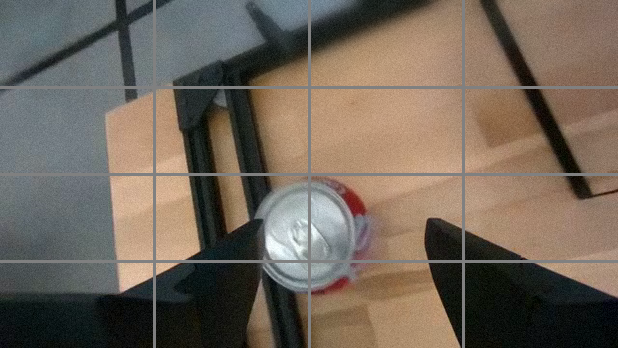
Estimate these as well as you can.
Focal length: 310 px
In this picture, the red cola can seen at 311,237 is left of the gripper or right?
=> left
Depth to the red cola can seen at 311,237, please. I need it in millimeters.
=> 165 millimetres
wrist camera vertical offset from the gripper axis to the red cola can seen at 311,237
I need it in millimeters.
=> down: 31 millimetres
